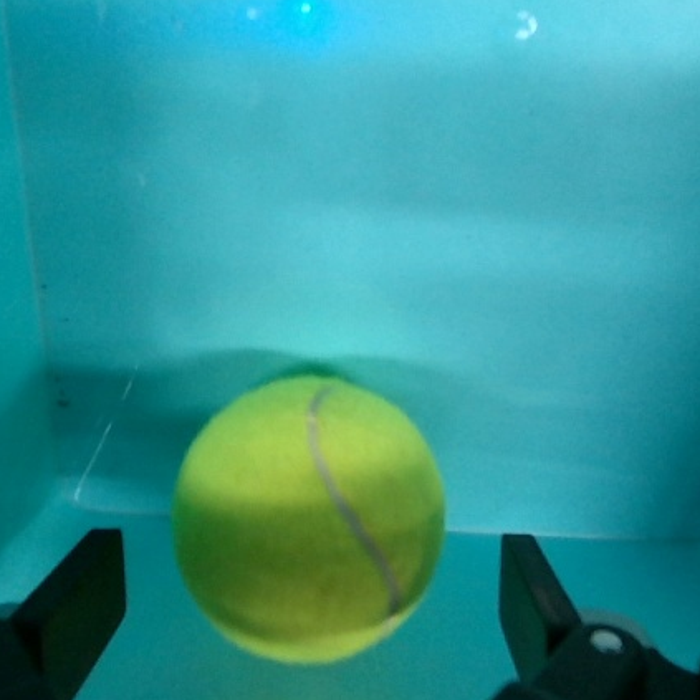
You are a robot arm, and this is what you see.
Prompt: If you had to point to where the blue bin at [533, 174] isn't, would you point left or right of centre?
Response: left

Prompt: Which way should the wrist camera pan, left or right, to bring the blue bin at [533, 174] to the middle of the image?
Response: right

